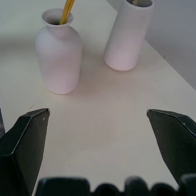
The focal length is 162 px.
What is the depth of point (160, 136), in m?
0.088
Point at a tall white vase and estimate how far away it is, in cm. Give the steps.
Location: (128, 36)
Edge pixels: (112, 28), (144, 38)
Size in the image = √((144 − 112)² + (38 − 28)²) = 34 px
Actual size ≈ 6.5 cm
Distance from the camera = focal length × actual size / size in the image = 162 × 6.5 / 34 = 31.0 cm
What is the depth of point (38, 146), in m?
0.081
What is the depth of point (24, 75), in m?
0.337
